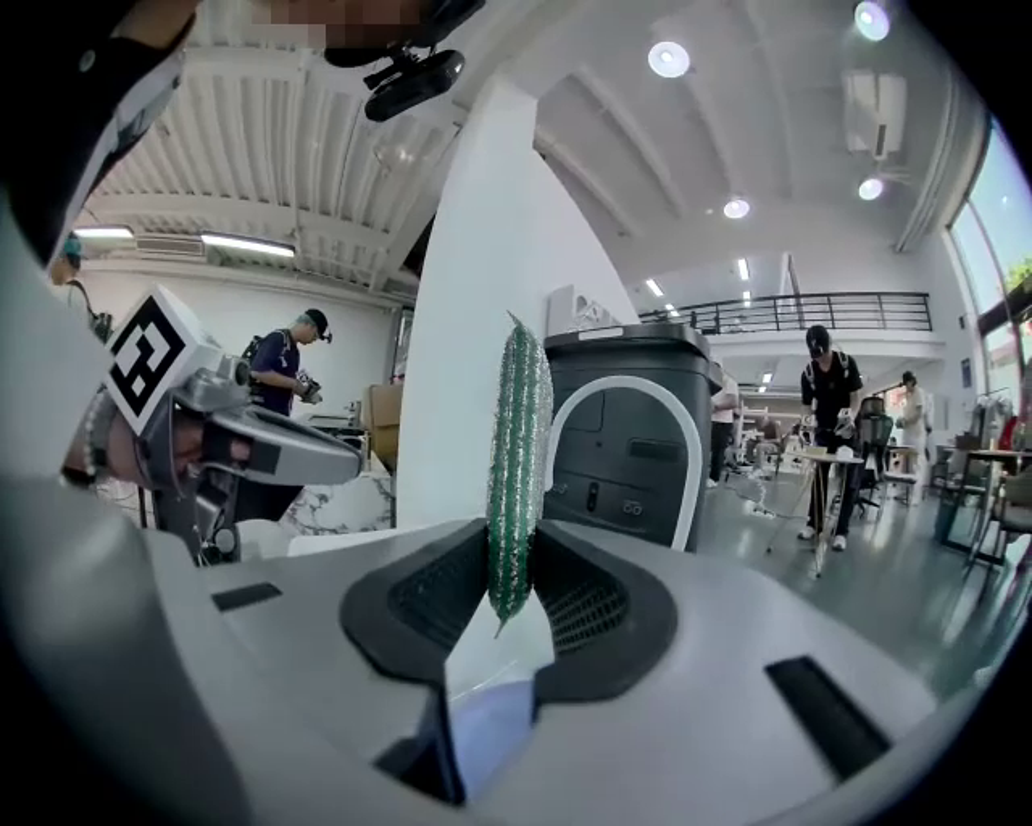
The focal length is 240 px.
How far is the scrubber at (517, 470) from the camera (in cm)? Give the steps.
Actual size ≈ 2.3 cm
Edge pixels: (491, 467), (544, 473)
Apparent size = sqrt((544 - 491)^2 + (473 - 467)^2) = 53 px
Distance from the camera = focal length * actual size / apparent size = 240 * 2.3 / 53 = 10.4 cm
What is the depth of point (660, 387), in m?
0.269
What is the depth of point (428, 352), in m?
0.569
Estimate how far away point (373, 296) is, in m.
2.919
